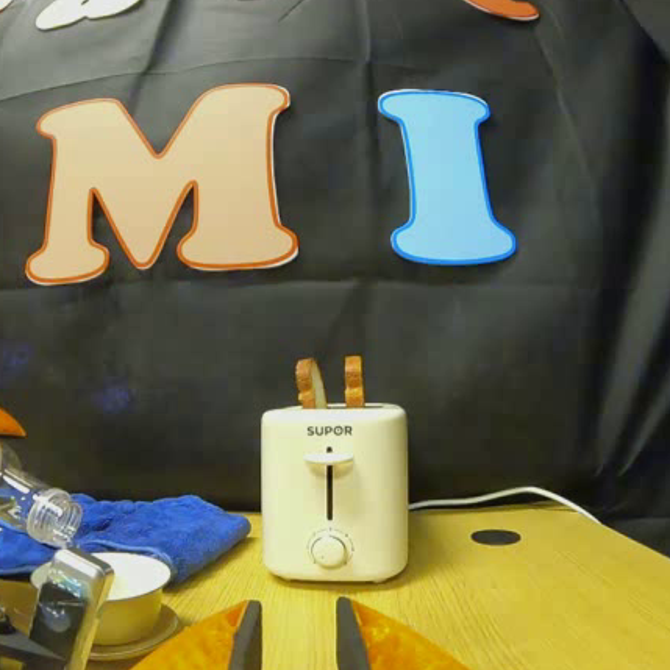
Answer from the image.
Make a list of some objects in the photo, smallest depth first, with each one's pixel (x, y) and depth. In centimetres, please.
white bowl: [131, 608]; 25.6 cm
white toaster: [335, 503]; 39.8 cm
blue letter I: [452, 220]; 60.1 cm
beige letter M: [219, 156]; 60.3 cm

